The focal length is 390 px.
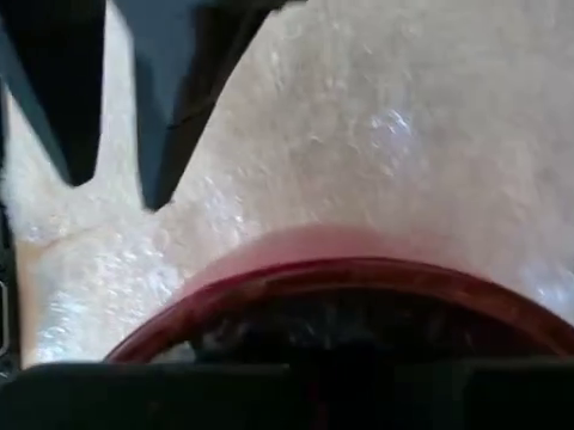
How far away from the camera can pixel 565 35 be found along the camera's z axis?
5.56 inches

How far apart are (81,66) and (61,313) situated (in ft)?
0.49

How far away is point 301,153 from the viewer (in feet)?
0.56

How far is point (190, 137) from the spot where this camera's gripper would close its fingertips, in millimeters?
55

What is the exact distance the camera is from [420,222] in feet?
0.50

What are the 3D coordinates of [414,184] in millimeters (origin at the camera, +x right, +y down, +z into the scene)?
(50, -12, 154)

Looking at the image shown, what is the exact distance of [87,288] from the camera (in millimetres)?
206

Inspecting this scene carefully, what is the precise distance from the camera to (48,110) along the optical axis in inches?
4.40

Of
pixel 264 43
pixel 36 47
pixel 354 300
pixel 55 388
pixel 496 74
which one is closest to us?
pixel 55 388

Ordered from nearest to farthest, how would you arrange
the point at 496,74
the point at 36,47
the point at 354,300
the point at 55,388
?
the point at 55,388 → the point at 354,300 → the point at 36,47 → the point at 496,74

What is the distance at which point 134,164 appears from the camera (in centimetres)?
20.4

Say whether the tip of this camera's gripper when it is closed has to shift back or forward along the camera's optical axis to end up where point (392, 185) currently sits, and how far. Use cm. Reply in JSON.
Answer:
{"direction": "forward", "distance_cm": 4.7}

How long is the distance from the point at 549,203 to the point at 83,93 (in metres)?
0.16

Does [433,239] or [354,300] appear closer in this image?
[354,300]

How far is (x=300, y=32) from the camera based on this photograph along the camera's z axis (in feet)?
0.58

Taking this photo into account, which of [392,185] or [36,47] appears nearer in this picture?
[36,47]

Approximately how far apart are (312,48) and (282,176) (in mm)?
59

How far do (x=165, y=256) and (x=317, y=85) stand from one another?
109 millimetres

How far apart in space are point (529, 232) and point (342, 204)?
0.07 metres

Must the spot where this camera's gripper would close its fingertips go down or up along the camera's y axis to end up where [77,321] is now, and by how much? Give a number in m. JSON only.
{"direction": "down", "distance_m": 0.039}

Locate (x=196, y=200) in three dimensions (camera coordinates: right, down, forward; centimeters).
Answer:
(-4.4, -0.7, 18.8)

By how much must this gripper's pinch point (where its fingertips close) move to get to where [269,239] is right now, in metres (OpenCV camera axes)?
(-0.016, -0.008, 0.064)

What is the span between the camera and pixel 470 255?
5.69 inches

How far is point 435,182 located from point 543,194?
36 millimetres

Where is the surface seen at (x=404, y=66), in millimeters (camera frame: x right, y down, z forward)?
(48, -61, 160)

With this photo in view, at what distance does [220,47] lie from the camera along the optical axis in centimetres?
9.4
